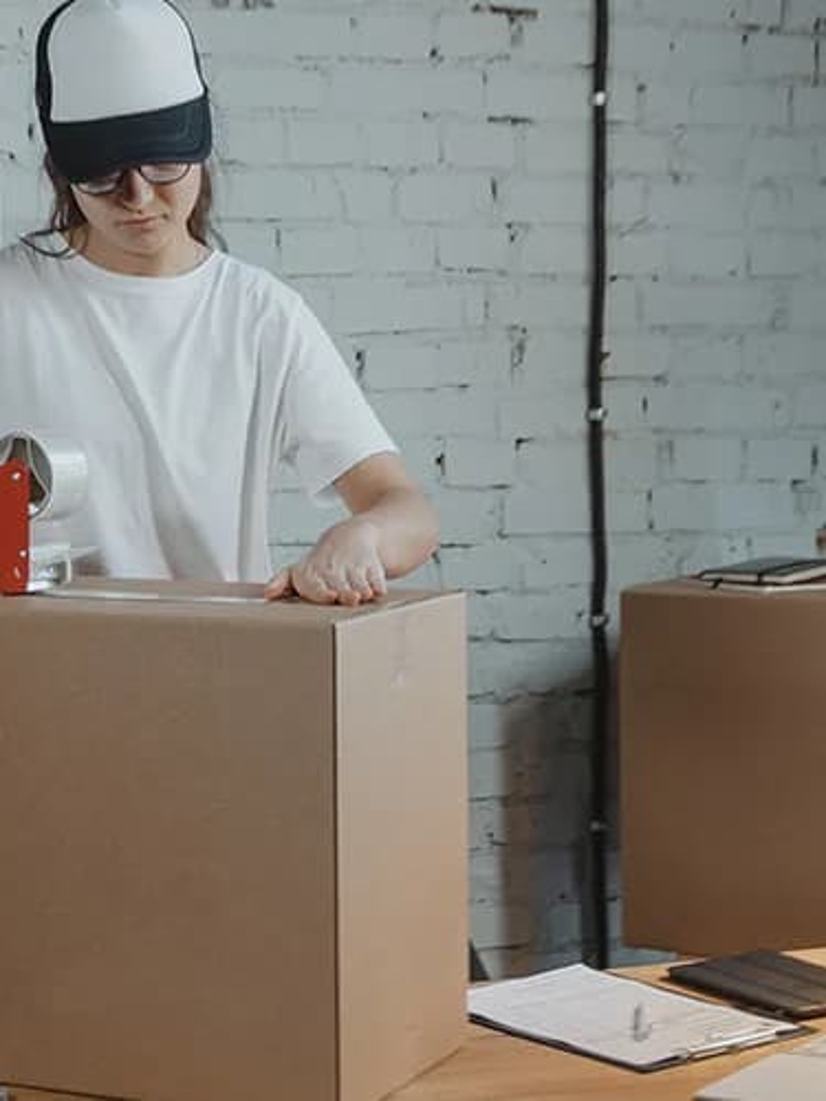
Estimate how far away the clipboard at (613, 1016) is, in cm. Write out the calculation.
Edges: (467, 995), (800, 1029)
Physical span ≈ 26.7 cm
Apparent span = sqrt((800 - 467)^2 + (1029 - 995)^2) = 335 px
Focal length ≈ 2330 px
Distance from the camera = focal length * physical span / apparent span = 2330 * 26.7 / 335 = 185.7 cm
